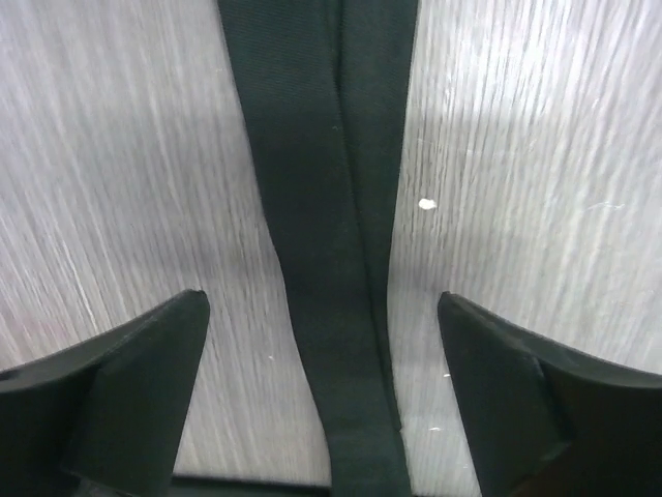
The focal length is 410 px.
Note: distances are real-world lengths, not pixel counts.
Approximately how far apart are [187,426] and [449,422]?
0.13m

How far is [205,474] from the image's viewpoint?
226 mm

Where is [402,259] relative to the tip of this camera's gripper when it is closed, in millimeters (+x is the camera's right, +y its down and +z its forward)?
(30, -15, 2)

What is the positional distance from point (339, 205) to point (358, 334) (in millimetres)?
58

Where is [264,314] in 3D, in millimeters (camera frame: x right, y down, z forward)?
(-28, 26, 169)

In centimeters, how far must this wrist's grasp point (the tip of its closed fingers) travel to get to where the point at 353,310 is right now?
1.9

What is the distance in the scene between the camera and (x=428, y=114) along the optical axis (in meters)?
0.13

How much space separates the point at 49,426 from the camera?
6.5 cm

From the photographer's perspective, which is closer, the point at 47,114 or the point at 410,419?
the point at 47,114

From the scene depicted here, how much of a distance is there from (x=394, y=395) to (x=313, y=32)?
5.84 inches

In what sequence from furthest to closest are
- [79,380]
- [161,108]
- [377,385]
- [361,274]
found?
[377,385] > [361,274] > [161,108] > [79,380]

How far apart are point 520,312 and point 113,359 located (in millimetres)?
139

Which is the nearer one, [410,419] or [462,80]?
[462,80]

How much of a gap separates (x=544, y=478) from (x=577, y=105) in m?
0.10

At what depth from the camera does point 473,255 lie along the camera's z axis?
147mm

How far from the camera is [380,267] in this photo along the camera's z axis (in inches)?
6.02

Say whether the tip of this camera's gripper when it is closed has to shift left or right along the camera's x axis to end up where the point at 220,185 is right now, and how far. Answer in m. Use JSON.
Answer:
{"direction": "left", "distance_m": 0.036}

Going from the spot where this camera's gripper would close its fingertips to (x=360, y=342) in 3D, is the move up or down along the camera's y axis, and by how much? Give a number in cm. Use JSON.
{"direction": "down", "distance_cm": 2.0}

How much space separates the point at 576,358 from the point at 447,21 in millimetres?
95

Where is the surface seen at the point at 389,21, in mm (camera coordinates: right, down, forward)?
(16, -65, 115)

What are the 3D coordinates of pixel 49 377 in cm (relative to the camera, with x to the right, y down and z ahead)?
(-5.0, 2.3, 7.1)

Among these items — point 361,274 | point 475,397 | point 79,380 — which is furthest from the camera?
point 361,274

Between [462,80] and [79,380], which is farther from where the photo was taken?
[462,80]

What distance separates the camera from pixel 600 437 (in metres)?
0.06

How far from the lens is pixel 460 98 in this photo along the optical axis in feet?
0.41

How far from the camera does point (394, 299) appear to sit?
0.16 meters

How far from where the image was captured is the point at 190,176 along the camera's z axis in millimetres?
144
